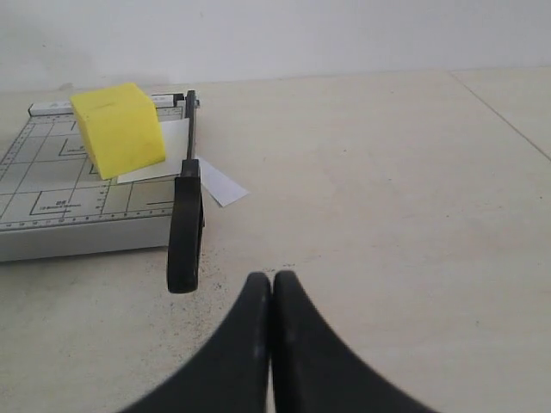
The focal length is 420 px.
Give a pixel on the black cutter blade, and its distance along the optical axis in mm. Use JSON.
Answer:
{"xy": [187, 216], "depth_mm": 286}

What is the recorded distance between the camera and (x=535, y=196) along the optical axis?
0.42 metres

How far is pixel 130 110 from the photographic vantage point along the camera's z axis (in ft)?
1.23

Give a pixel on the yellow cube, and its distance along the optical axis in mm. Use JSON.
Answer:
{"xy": [117, 129], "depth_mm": 374}

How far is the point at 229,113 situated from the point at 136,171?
207mm

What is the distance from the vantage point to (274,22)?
615 millimetres

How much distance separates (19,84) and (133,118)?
374 millimetres

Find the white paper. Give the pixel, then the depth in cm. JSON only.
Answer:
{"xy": [223, 186], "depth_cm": 44.4}

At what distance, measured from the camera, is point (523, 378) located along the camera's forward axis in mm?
275

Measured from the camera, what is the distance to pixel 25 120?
0.57 metres

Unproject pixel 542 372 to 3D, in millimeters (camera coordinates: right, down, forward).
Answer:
(175, 119, 278)

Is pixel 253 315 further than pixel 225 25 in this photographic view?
No

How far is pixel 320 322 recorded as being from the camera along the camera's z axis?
8.9cm

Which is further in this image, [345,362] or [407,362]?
[407,362]

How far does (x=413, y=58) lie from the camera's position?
2.202 ft

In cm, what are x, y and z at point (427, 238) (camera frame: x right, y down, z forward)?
(13.6, 4.4, 37.8)

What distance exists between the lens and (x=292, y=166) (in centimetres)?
47.2

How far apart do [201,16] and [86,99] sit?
27.3cm

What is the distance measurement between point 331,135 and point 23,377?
1.276 feet

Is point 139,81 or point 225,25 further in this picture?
point 139,81
